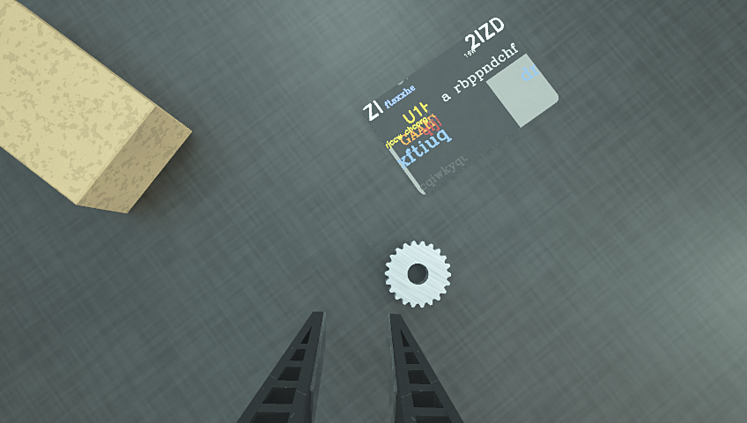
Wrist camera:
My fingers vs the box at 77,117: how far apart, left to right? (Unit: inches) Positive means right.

-4.6

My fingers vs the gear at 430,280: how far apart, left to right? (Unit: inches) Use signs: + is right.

1.3

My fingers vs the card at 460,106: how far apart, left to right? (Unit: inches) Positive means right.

2.0

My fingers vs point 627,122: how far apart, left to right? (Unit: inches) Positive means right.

5.3

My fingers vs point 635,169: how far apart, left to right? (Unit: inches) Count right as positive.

5.4

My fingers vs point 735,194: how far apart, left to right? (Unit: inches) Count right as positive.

7.4

